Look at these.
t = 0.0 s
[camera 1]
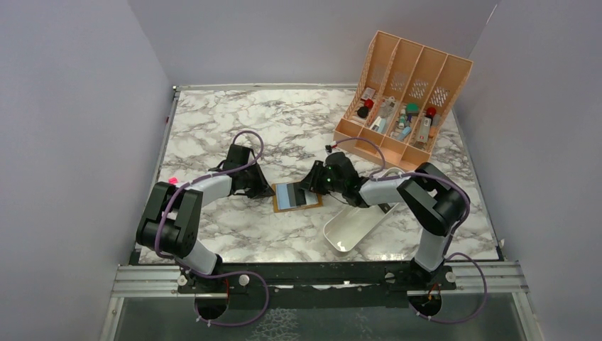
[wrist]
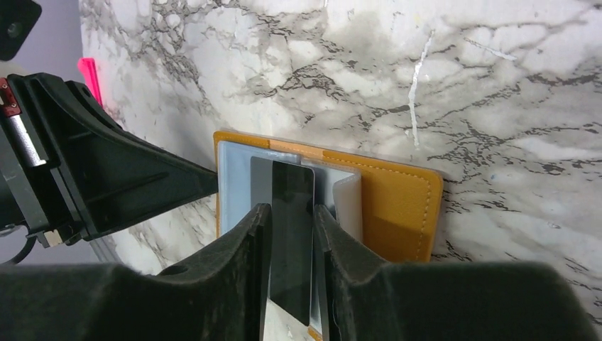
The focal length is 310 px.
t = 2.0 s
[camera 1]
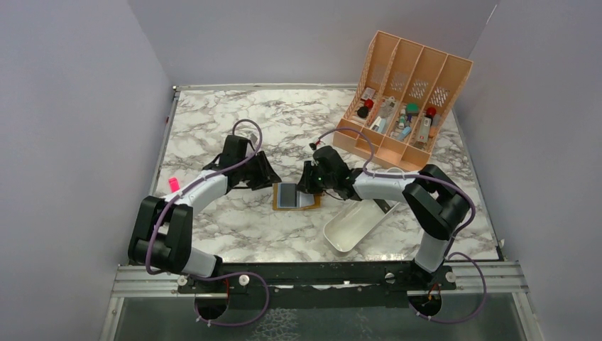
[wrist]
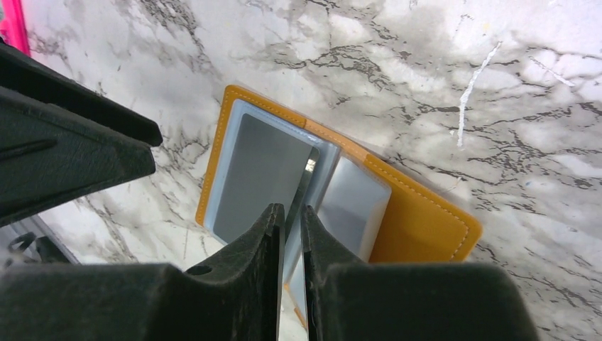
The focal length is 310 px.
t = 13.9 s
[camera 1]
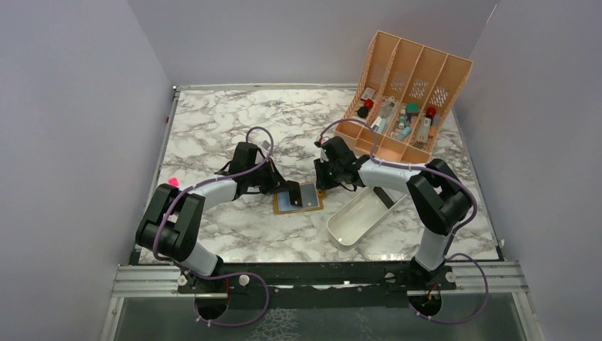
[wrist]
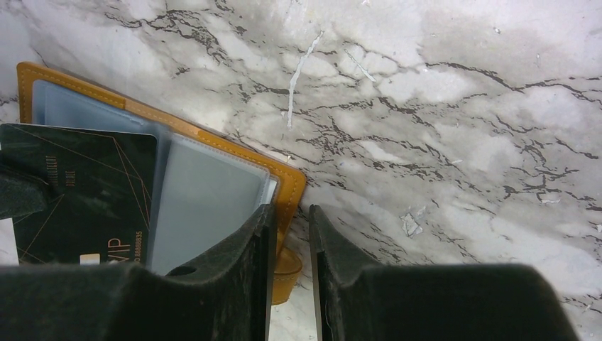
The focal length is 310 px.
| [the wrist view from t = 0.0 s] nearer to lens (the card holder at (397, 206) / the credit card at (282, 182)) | The card holder |
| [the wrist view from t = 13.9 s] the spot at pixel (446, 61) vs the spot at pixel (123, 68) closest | The spot at pixel (446, 61) |
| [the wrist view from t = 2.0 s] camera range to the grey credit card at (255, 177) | 7.3 inches |
